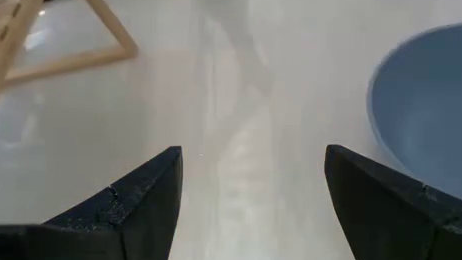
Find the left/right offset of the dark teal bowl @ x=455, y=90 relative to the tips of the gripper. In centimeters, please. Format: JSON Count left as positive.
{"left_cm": -19.3}
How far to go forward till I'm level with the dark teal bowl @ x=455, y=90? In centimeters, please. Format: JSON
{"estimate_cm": 17.3}
